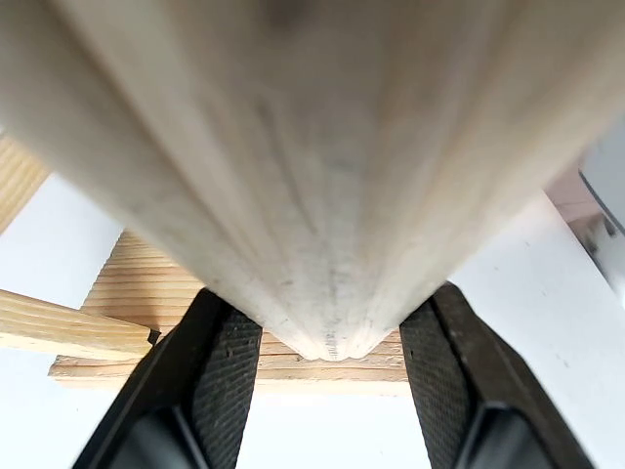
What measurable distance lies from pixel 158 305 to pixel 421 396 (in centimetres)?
16.5

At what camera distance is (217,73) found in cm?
3.1

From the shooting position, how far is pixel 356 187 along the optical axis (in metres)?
0.04

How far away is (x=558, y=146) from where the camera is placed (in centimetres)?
4.1

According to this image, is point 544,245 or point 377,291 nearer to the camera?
point 377,291

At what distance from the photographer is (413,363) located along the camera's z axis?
0.264 ft

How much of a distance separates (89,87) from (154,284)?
182 millimetres

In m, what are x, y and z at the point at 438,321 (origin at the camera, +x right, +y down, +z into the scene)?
(0.026, 0.015, 0.064)

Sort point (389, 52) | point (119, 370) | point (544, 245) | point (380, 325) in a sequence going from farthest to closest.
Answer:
point (544, 245) > point (119, 370) > point (380, 325) > point (389, 52)

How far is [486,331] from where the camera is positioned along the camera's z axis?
6.3 cm

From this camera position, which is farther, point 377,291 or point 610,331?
point 610,331

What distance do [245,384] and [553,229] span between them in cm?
28.6

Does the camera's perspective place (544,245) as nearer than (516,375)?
No

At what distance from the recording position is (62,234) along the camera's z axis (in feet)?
1.01

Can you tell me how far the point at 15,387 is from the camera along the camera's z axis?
0.22 meters

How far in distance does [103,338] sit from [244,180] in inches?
6.15

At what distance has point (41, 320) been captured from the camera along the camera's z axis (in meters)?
0.13

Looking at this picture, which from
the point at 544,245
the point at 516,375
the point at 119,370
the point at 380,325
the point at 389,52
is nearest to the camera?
the point at 389,52

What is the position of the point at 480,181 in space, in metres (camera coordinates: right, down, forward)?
(0.023, -0.010, 0.043)

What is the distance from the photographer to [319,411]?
18.9 cm

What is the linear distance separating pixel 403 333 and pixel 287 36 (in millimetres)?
79

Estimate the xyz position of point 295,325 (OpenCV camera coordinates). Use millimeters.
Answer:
(-6, 19, 76)
